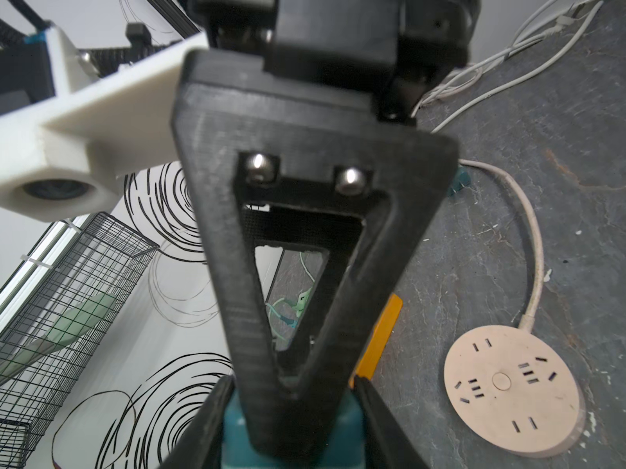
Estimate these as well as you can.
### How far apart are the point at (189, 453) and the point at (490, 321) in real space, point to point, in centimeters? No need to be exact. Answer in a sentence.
The distance from the point at (189, 453) to the point at (490, 321) is 35 centimeters.

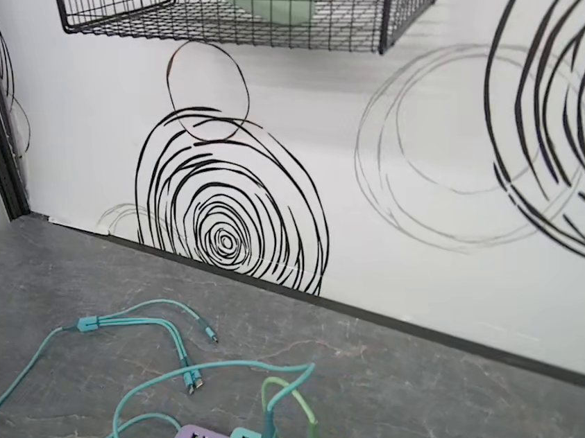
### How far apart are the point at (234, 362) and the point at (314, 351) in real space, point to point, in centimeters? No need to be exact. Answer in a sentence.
The distance from the point at (234, 362) to the point at (314, 351) is 9 centimeters.

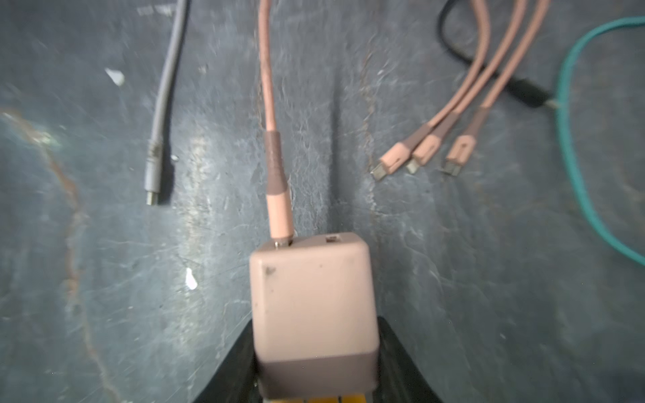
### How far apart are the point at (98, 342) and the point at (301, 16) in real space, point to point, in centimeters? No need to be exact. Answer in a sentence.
The distance from the point at (98, 342) to the point at (301, 16) is 21 centimeters.

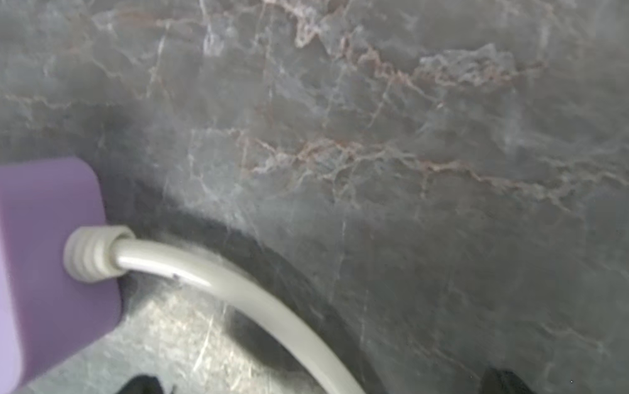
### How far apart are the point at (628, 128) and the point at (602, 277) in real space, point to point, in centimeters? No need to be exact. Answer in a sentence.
The distance from the point at (628, 128) to the point at (602, 277) is 3 centimeters.

